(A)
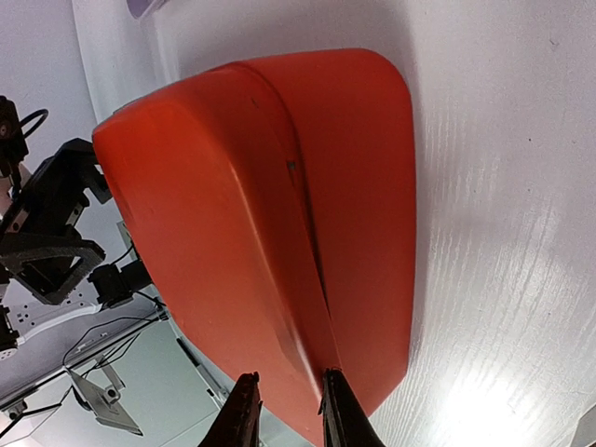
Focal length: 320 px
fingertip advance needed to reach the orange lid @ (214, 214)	16 mm
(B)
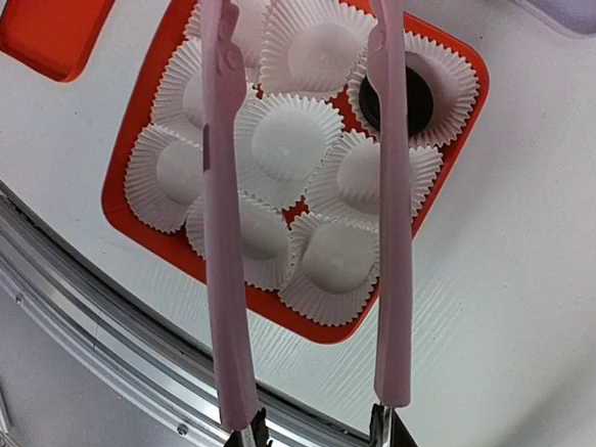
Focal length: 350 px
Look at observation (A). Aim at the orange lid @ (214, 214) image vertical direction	Up
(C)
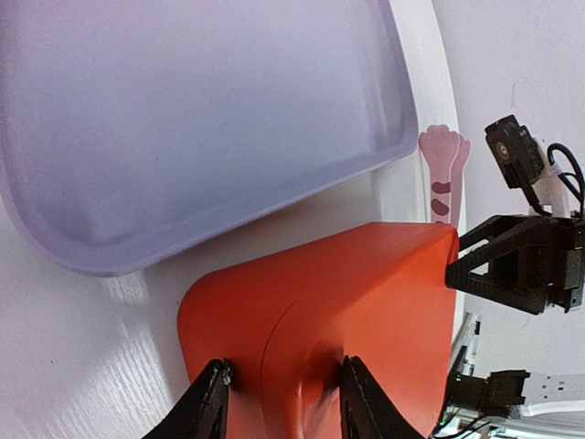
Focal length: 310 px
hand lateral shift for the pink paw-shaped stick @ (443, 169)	173 mm right
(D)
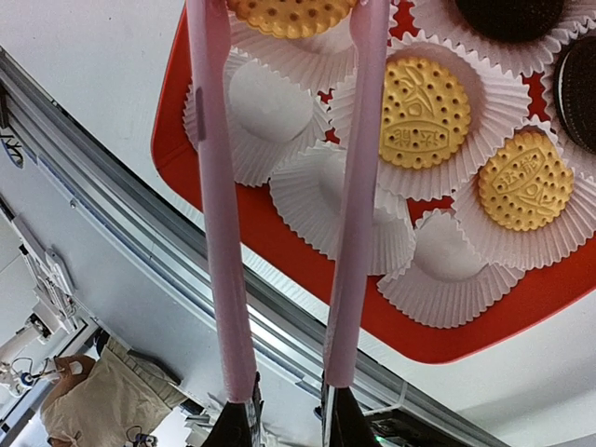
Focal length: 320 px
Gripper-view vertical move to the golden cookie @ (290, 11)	Up
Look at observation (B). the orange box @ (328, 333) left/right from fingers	6 mm right
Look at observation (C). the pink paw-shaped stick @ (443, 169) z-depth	306 mm
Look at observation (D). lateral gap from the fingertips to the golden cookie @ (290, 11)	1 mm right
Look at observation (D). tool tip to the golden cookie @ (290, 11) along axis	55 mm
